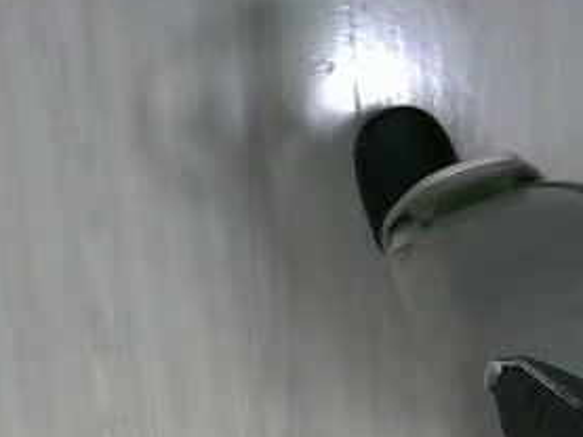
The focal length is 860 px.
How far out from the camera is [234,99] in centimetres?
62.1

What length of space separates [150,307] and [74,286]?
2.43 inches

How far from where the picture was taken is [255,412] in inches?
26.79

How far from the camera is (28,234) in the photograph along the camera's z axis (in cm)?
64.5

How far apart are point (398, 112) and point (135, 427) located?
324 mm

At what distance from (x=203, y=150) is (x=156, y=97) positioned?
0.05 m

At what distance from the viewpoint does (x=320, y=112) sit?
2.047ft

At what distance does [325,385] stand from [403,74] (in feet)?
0.79

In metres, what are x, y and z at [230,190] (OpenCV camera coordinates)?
(-0.047, -0.021, 0.633)

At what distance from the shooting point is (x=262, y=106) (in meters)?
0.62

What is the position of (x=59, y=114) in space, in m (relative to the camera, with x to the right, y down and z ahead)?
(-0.173, -0.078, 0.627)

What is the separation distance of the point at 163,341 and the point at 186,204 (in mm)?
114

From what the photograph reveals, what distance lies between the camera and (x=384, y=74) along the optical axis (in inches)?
24.50

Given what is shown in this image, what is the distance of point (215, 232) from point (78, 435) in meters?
0.21

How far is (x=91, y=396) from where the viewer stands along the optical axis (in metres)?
0.68

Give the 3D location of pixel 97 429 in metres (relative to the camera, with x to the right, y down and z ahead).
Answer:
(-0.161, 0.175, 0.687)

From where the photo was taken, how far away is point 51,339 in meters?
0.68

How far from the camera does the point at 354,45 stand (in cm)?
61.8
